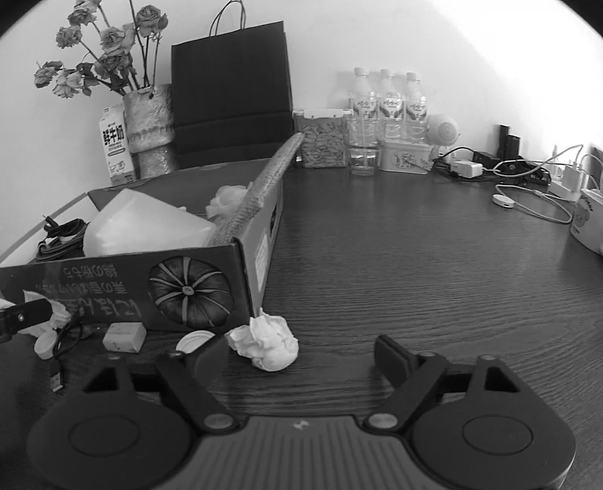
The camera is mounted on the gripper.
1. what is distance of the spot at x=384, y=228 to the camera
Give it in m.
0.31
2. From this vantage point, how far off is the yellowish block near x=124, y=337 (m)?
0.17
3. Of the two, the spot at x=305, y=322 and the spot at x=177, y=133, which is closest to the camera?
spot at x=305, y=322
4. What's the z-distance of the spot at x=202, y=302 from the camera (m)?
0.17
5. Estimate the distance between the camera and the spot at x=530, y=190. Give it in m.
0.46
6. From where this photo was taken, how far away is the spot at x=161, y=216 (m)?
0.18
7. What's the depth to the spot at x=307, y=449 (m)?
0.05
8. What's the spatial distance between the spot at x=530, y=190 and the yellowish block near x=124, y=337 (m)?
0.74
